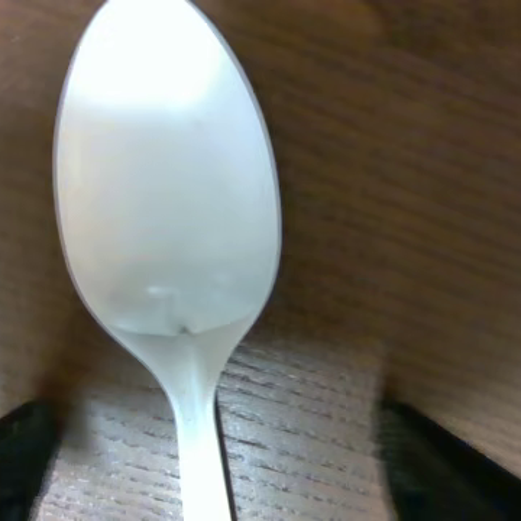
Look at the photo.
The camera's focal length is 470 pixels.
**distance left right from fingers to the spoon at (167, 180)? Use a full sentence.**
The TCP must translate sideways to align with the spoon at (167, 180), by 0.006 metres to the left.

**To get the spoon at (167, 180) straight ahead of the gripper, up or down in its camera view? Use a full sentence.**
In the gripper's camera frame, the direction toward the spoon at (167, 180) is up.

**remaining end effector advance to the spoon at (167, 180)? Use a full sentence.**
In the pointing direction, the distance still to close between the jaws and the spoon at (167, 180) is 0.006 metres.

